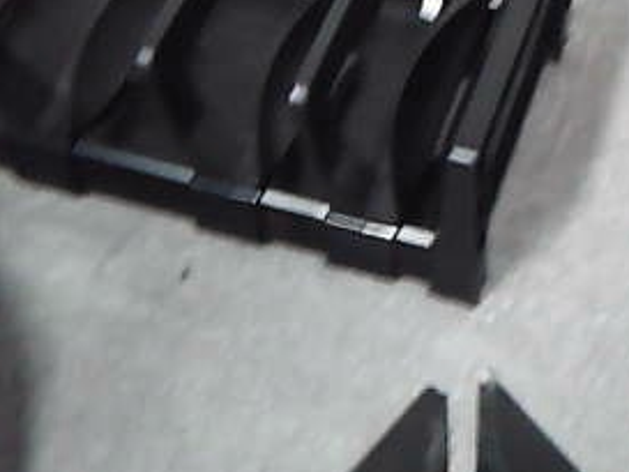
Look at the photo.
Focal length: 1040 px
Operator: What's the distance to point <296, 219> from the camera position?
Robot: 33.6 cm
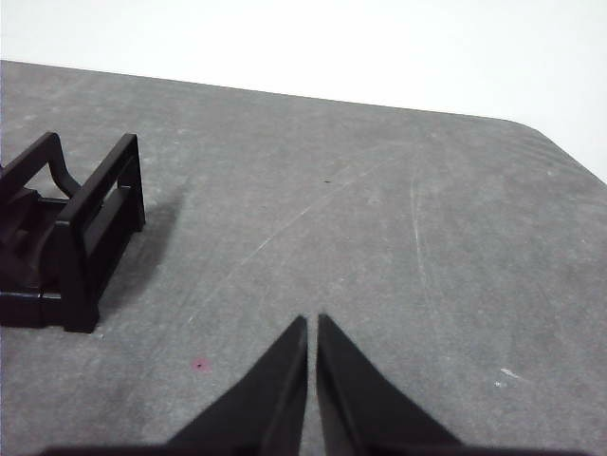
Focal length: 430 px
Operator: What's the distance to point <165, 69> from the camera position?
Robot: 68.2 cm
